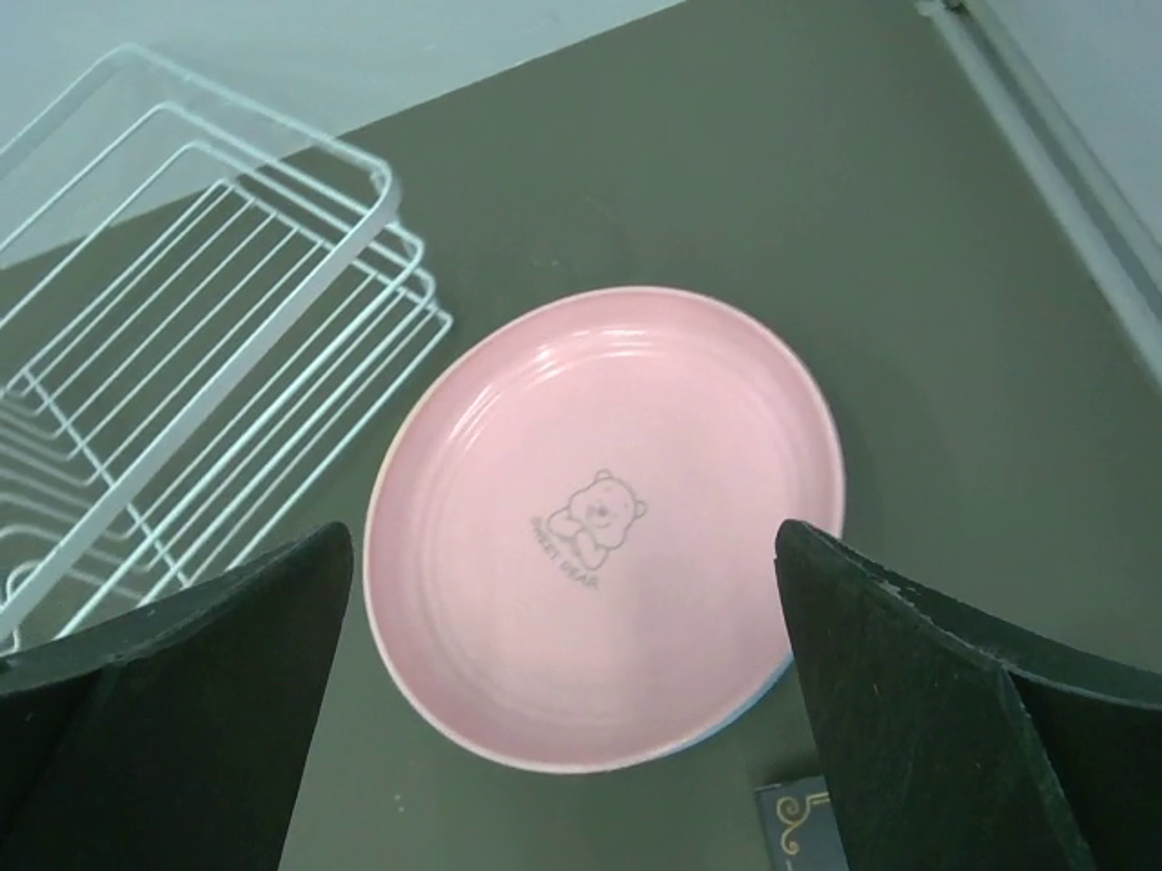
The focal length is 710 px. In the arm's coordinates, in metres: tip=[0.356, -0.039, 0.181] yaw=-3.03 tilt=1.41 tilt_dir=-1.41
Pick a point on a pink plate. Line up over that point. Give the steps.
Pink plate: at (583, 498)
Spot straight below the gripper: (684, 681)
Gap right in the picture ≈ -0.038 m
Gap up in the picture ≈ 0.082 m
Picture right, in the arm's axes = (cos(yaw), sin(yaw)) = (cos(-3.03), sin(-3.03)) = (-0.994, -0.111)
Picture up, in the arm's axes = (-sin(yaw), cos(yaw)) = (0.111, -0.994)
Move = gap right · picture right + gap up · picture up = -0.038 · (-0.994, -0.111) + 0.082 · (0.111, -0.994) = (0.047, -0.077) m
Goal = tip + move = (0.356, -0.039) + (0.047, -0.077) = (0.403, -0.116) m
Distance to move = √(0.047² + (-0.077)²) = 0.090 m
Lined up to begin with (within 0.02 m)? 0.090 ≥ 0.02, so no
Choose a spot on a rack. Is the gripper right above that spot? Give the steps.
Rack: at (220, 303)
Spot straight below the gripper: (684, 681)
Gap right in the picture ≈ -0.294 m
Gap up in the picture ≈ 0.265 m
Picture right, in the arm's axes = (cos(yaw), sin(yaw)) = (cos(-3.03), sin(-3.03)) = (-0.994, -0.111)
Picture up, in the arm's axes = (-sin(yaw), cos(yaw)) = (0.111, -0.994)
Move = gap right · picture right + gap up · picture up = -0.294 · (-0.994, -0.111) + 0.265 · (0.111, -0.994) = (0.322, -0.231) m
Goal = tip + move = (0.356, -0.039) + (0.322, -0.231) = (0.678, -0.270) m
Distance to move = √(0.322² + (-0.231)²) = 0.396 m
Lined up (within 0.02 m)? 0.396 ≥ 0.02, so no
